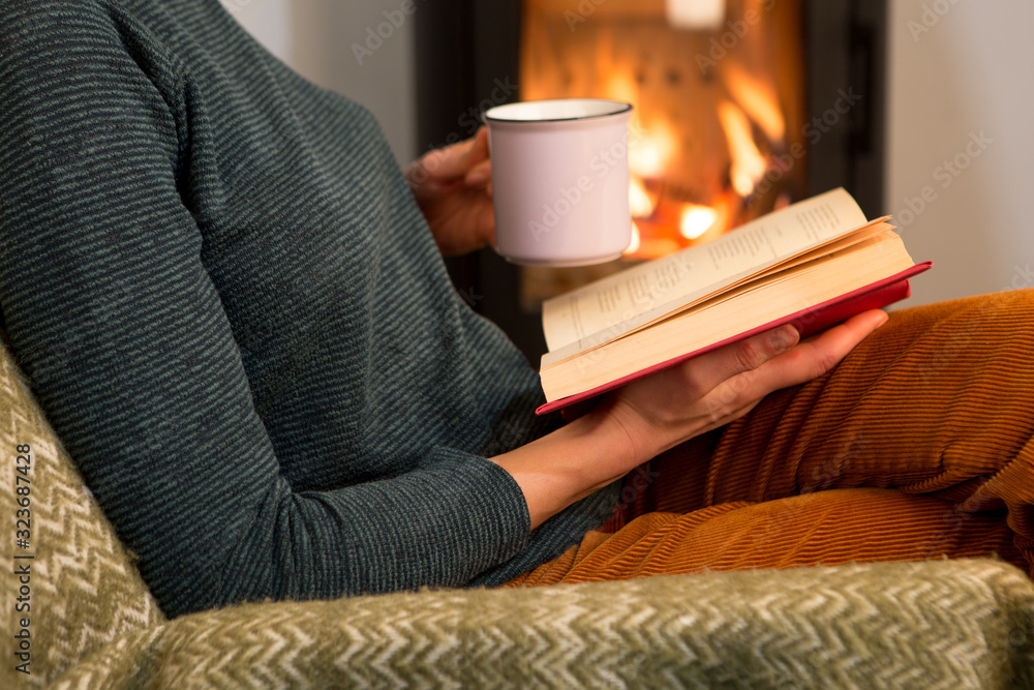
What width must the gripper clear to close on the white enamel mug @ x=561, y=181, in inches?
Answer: About 3.5 in, judging by the image.
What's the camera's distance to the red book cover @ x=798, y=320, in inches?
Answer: Close to 25.2 in.
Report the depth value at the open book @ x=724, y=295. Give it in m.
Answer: Around 0.625 m.
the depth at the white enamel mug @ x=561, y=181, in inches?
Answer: The camera is 28.2 in from the white enamel mug @ x=561, y=181.
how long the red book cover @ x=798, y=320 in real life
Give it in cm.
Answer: Estimated 20.0 cm.
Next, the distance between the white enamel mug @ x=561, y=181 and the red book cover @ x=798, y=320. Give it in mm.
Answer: Looks like 152 mm.
